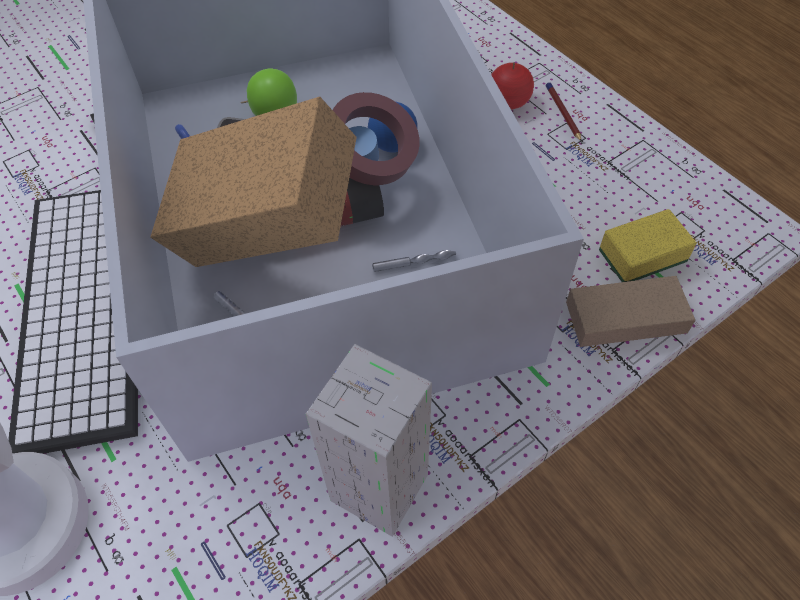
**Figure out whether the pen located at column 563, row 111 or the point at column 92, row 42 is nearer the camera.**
The point at column 92, row 42, I think.

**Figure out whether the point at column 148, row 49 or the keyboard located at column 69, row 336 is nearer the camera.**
The keyboard located at column 69, row 336, I think.

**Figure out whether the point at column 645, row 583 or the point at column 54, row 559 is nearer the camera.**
The point at column 54, row 559, I think.

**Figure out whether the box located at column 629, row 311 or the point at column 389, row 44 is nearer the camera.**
The box located at column 629, row 311, I think.

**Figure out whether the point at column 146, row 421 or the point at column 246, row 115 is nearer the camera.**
The point at column 146, row 421, I think.

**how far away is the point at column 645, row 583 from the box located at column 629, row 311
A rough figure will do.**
Straight line: 872 mm.

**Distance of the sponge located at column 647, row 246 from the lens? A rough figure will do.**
Its depth is about 856 mm.

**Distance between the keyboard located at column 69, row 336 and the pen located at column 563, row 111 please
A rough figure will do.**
Roughly 710 mm in a straight line.

